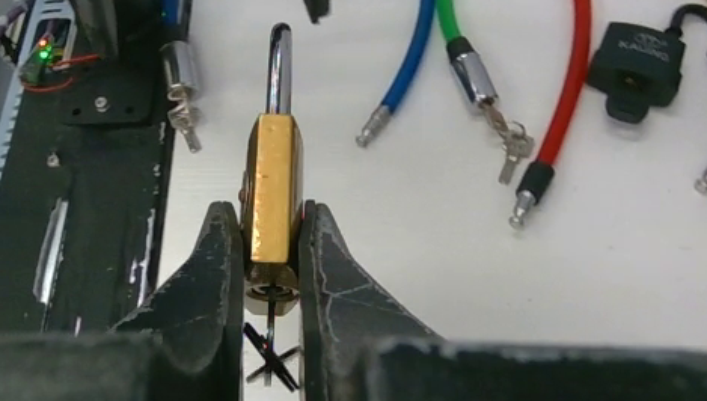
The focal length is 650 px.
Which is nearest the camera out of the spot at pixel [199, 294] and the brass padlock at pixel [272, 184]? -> The spot at pixel [199, 294]
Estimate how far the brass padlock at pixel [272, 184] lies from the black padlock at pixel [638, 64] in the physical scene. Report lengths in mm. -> 388 mm
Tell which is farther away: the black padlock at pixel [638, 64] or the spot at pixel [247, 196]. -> The black padlock at pixel [638, 64]
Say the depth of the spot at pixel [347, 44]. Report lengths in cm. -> 48.8 cm
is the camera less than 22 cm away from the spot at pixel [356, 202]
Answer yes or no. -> No
